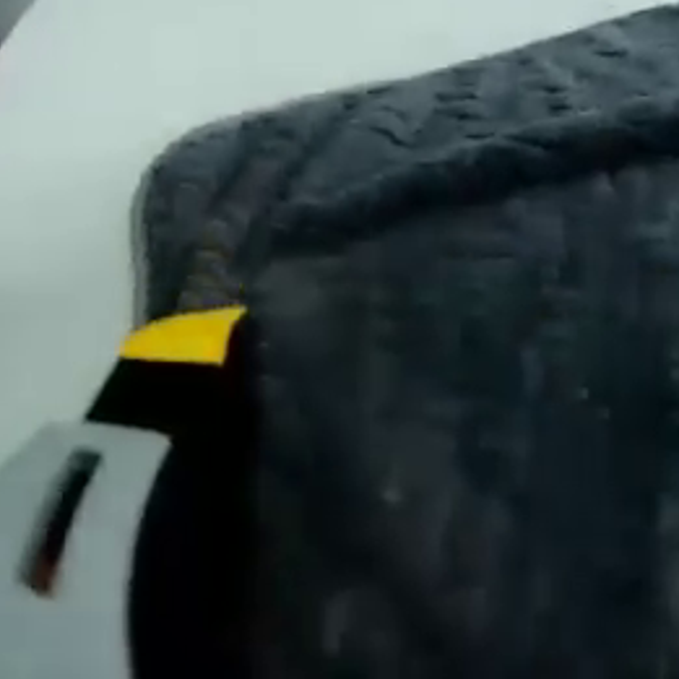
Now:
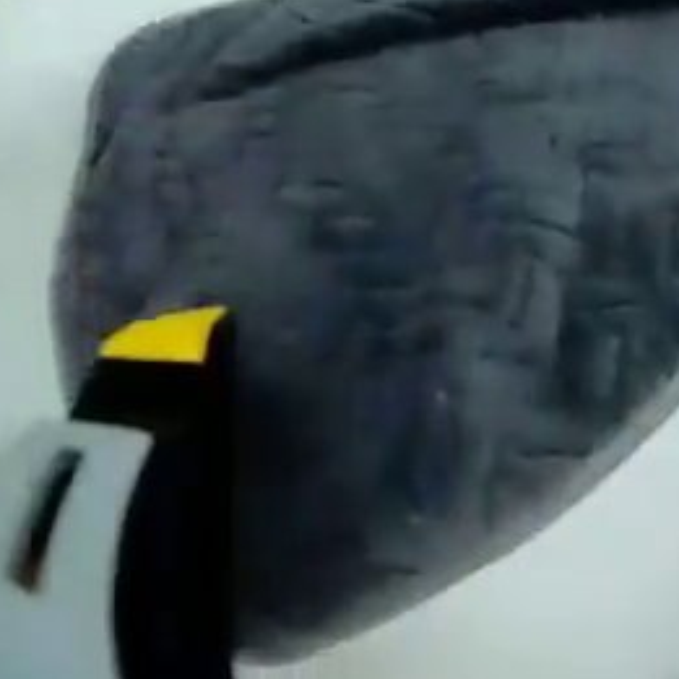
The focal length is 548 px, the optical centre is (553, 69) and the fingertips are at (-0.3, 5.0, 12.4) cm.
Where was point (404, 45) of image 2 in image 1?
[531, 190]
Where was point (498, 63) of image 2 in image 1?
[645, 218]
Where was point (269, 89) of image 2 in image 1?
[370, 245]
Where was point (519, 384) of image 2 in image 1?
out of view
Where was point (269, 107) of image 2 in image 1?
[375, 275]
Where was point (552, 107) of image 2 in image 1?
out of view
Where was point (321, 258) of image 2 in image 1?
[481, 492]
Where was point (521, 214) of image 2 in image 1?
out of view
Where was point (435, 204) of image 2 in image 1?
[618, 422]
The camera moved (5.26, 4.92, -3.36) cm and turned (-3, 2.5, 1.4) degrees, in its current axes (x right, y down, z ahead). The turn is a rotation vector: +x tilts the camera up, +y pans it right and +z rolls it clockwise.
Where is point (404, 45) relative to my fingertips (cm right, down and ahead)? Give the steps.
Match in image 1: (531, 190)
Lens distortion: small
Without the rotation = (531, 190) rotated by (3, -2.5, -1.4) degrees = (510, 161)
Parallax in y = 161 - 45 = 116 px
Pixels from centre = 161 - 69 = 92 px
Depth = (focal length * move down - pixels from centre * move ahead) / parallax = (548 * 4.92 - 92 * (-3.36)) / 116 = (2696.16 - (-309.12)) / 116 = 3005.28 / 116 = 25.9 cm
Right of the camera: about -7.2 cm
Down from the camera: about -1.2 cm
Offset = (right, down, depth) - fingertips = (-7.2, -1.2, 25.9) - (-0.3, 5.0, 12.4) = (-6.9, -6.2, 13.5) cm
Between the fingers? no
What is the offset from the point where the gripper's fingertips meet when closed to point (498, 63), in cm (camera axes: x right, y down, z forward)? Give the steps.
Match in image 1: (645, 218)
Lens distortion: small
Without the rotation = (645, 218) rotated by (3, -2.5, -1.4) degrees = (623, 185)
Parallax in x = 623 - 498 = 125 px
Pixels from centre = 623 - 553 = 70 px
Depth = (focal length * move right - pixels from centre * move ahead) / parallax = (548 * 5.26 - 70 * (-3.36)) / 125 = (2882.48 - (-235.2)) / 125 = 3117.68 / 125 = 24.9 cm
Right of the camera = (x - centre x) * depth / focal length = (498 - 553) * 24.9 / 548 = -2.5 cm
Down from the camera = (y - centre y) * depth / focal length = (63 - 69) * 24.9 / 548 = -0.3 cm
Offset = (right, down, depth) - fingertips = (-2.5, -0.3, 24.9) - (-0.3, 5.0, 12.4) = (-2.2, -5.3, 12.5) cm
Between the fingers? no
